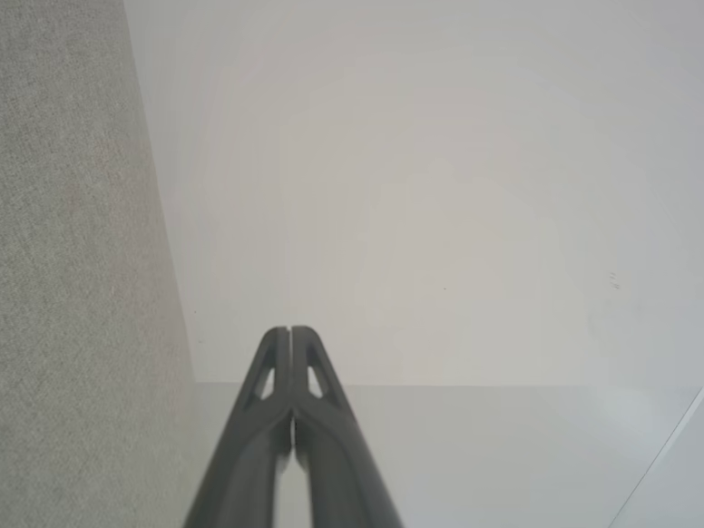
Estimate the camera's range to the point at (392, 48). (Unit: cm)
50.2
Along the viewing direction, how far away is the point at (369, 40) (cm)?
49.7
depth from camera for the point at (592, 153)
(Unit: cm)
55.9
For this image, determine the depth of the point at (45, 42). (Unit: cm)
20.1
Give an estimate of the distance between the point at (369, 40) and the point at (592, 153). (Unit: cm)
29.5
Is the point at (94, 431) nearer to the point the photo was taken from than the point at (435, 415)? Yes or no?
Yes
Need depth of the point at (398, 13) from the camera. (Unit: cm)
48.5
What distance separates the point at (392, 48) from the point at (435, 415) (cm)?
62.3
